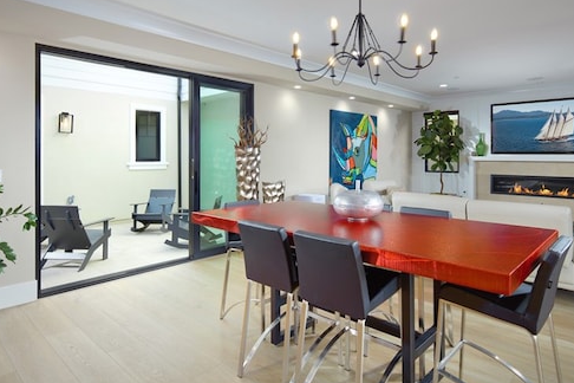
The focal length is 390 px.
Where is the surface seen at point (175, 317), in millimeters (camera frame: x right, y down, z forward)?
(-883, 998, 3205)

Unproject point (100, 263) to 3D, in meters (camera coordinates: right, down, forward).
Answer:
(-2.24, 0.86, 4.88)

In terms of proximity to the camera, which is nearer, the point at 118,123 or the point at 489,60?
the point at 489,60

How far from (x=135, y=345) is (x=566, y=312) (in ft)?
11.0

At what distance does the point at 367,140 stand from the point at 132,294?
16.7ft

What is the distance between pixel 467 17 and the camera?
351cm

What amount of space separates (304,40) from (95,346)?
138 inches

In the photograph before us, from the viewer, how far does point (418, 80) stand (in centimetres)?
659

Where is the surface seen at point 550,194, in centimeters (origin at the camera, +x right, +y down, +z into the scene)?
(494, 5, 698)

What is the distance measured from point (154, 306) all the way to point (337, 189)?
329 centimetres

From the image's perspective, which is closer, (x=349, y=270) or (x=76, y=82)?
(x=349, y=270)

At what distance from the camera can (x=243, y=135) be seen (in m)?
4.94

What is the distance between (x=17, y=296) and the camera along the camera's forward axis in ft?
11.5

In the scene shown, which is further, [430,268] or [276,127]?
[276,127]

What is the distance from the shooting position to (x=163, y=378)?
2.34 metres

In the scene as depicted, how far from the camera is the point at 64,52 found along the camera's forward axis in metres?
3.68

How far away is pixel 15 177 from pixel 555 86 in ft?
27.0

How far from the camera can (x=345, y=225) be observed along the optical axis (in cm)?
223

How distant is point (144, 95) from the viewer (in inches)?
290

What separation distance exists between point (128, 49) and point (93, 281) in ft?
7.59

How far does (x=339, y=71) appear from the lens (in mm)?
5926

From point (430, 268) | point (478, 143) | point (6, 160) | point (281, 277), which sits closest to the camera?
point (430, 268)

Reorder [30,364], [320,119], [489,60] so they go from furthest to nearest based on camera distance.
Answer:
[320,119] > [489,60] > [30,364]
